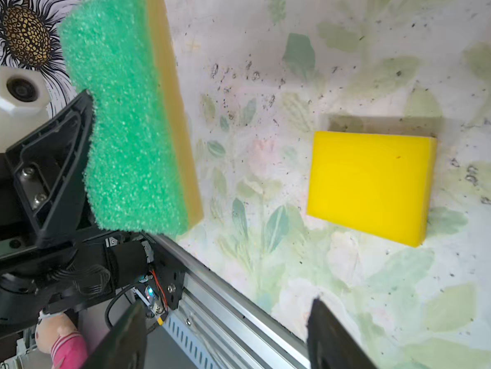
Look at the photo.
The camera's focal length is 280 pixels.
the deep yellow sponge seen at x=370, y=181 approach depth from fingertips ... 11.8 centimeters
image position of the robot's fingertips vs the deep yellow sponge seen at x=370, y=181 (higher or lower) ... lower
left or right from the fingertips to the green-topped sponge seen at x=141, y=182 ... left
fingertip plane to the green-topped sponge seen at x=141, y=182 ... 5.8 centimeters
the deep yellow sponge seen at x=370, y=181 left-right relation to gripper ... right
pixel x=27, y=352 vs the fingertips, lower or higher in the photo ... lower
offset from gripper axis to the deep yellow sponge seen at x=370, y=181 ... right: 10.8 centimeters, down: 2.4 centimeters
